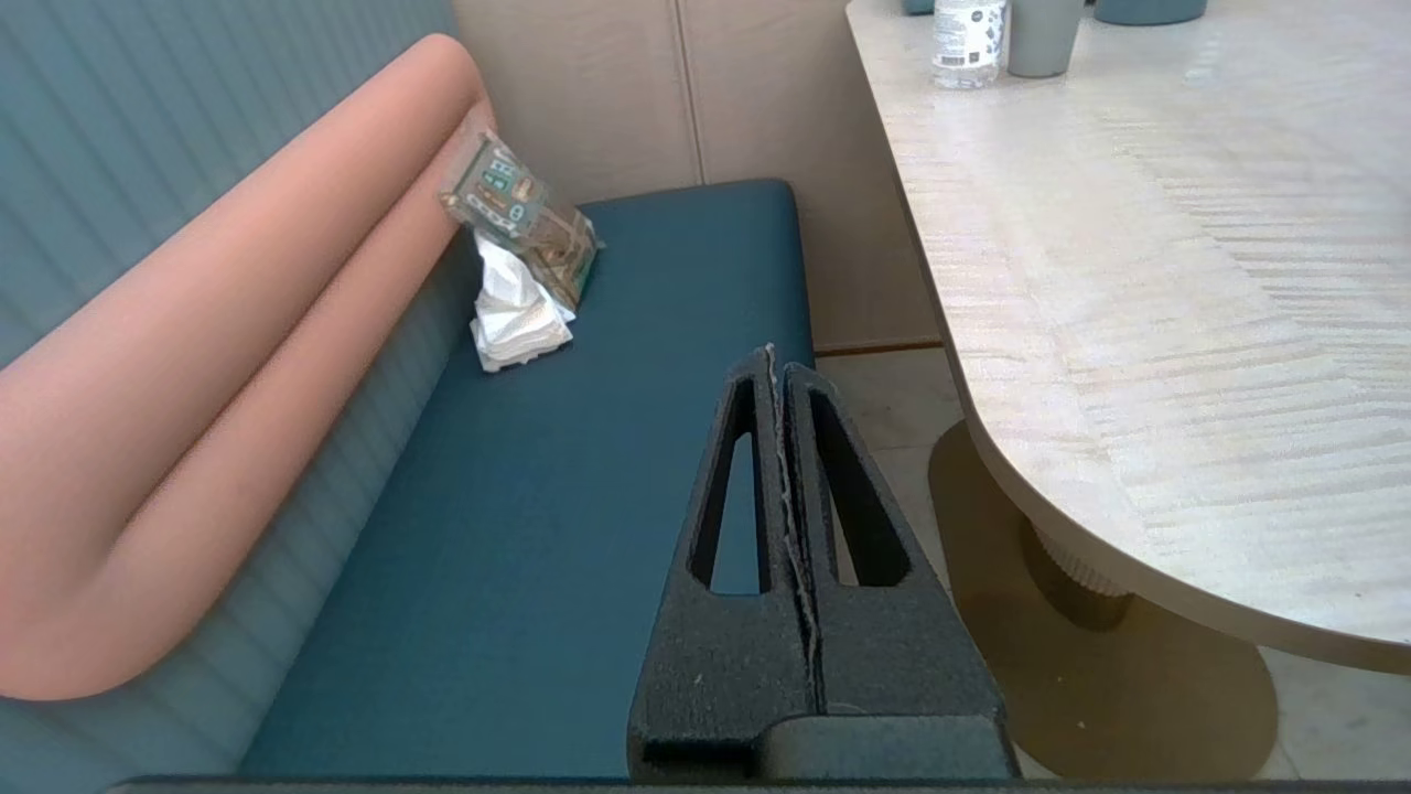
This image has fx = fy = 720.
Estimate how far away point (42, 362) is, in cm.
46.7
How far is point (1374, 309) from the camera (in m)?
0.400
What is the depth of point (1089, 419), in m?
0.361
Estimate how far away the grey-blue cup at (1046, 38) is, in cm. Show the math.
Real size ≈ 6.4 cm
Edge pixels: (1009, 37), (1074, 39)
Size in the image = √((1074 - 1009)² + (39 - 37)²) = 65 px
Depth = focal length · real size / size in the image = 720 · 6.4 / 65 = 70.9 cm
